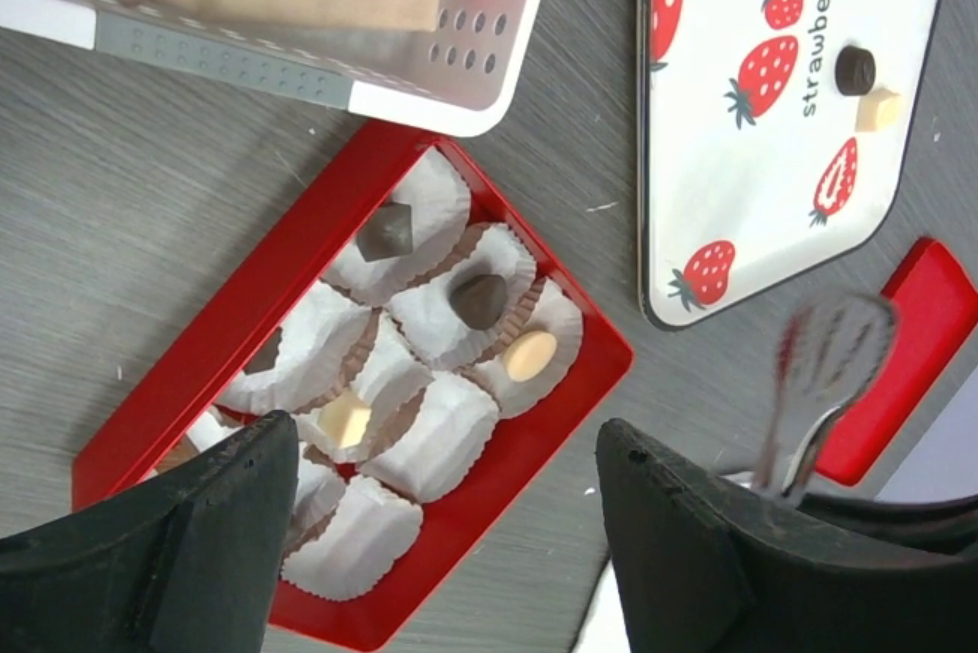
**to avoid bumping into the red plastic box at (224, 337), should the gripper go left or right?
Options: right | left**
right

**To get to the white strawberry-printed tray at (780, 59), which way along the depth axis does the red plastic box at (224, 337) move, closer to the camera or farther from it?
Options: closer | farther**
farther

**which direction does the white strawberry-printed tray at (780, 59) need to go to line up with the gripper, right or left as seen in the picture?
Options: right | left**
left

**If the red plastic box at (224, 337) were slid to the white strawberry-printed tray at (780, 59), which way would it move in the image, down or up?
Options: down | up**
up

